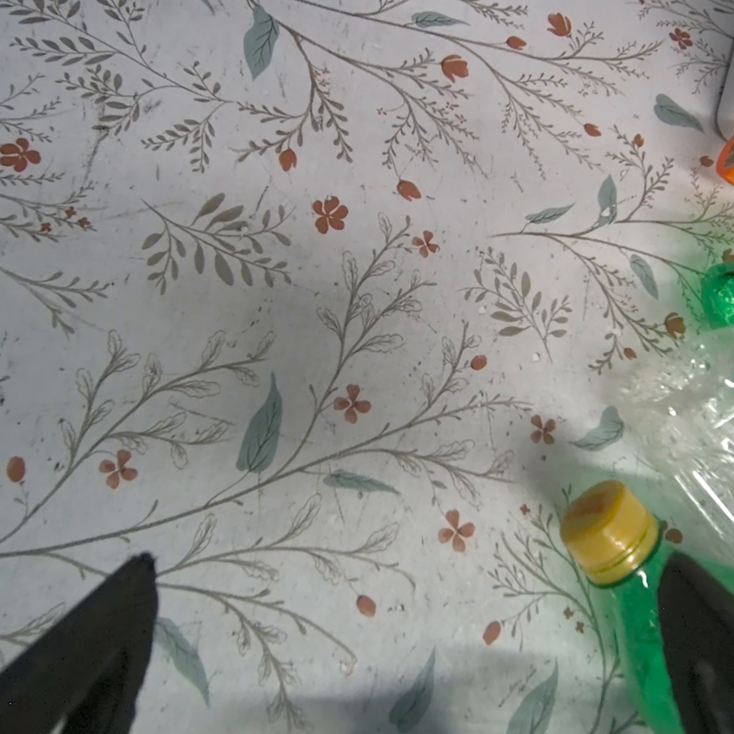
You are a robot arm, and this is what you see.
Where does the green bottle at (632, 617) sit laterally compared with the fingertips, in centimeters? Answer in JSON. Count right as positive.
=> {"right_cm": 7.8}
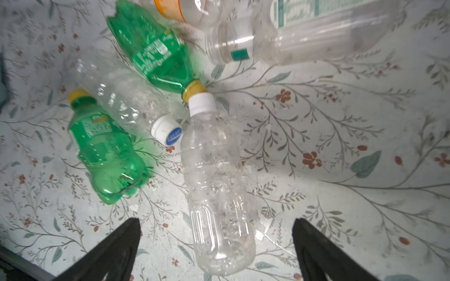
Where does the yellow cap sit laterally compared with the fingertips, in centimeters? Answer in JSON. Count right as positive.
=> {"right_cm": -2.4}
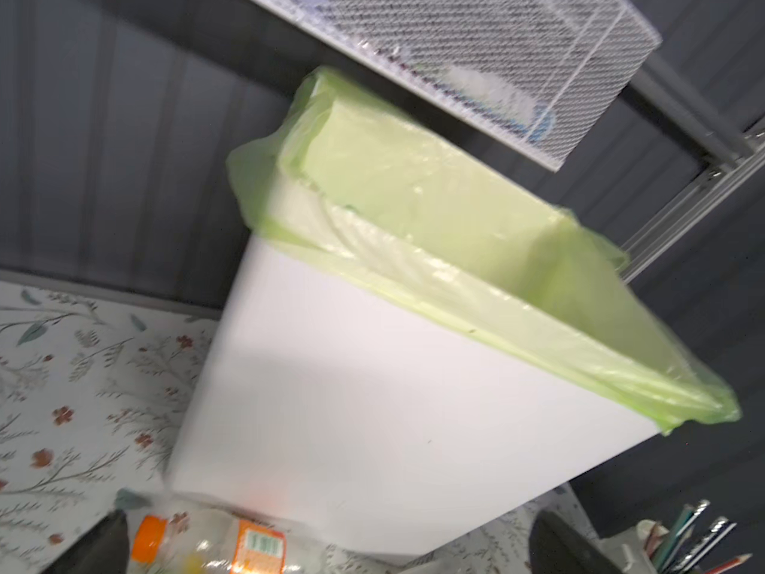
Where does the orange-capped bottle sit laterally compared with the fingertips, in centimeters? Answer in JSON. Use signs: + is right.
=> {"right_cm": -6.1}
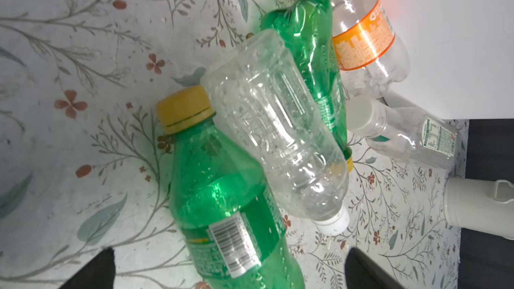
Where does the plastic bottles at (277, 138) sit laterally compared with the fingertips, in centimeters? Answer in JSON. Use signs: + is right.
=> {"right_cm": 3.2}
